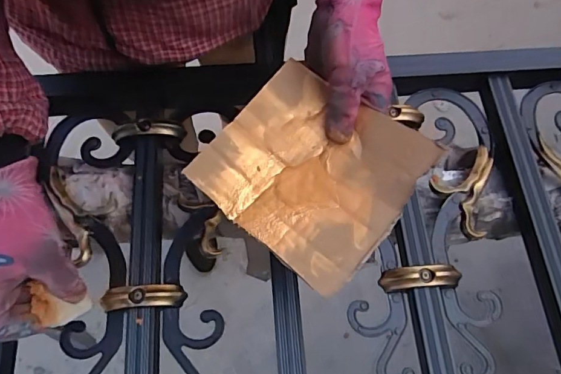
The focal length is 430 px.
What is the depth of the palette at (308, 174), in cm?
33.2
